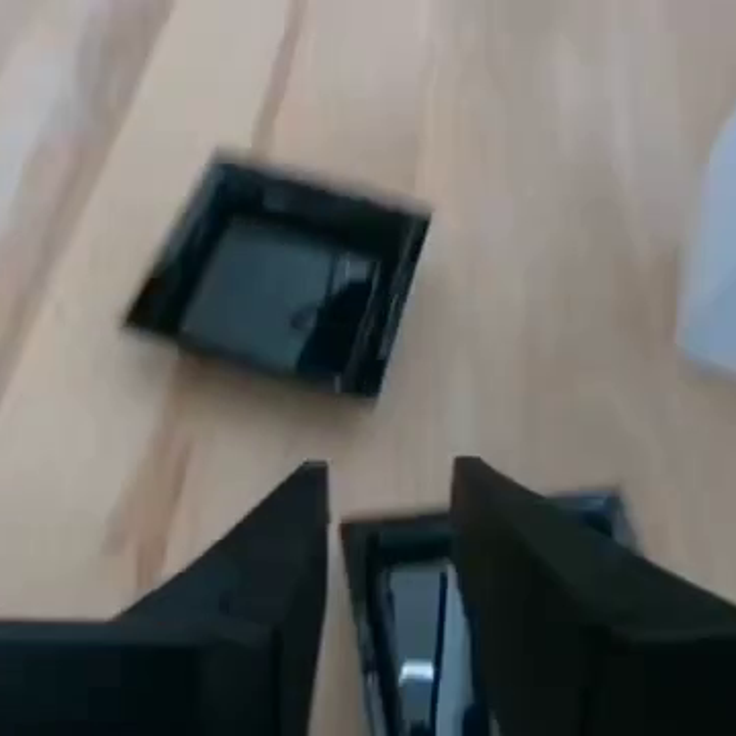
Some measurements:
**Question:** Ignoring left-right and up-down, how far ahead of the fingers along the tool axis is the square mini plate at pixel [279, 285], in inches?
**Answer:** 2.9in

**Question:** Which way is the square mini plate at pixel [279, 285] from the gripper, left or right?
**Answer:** left

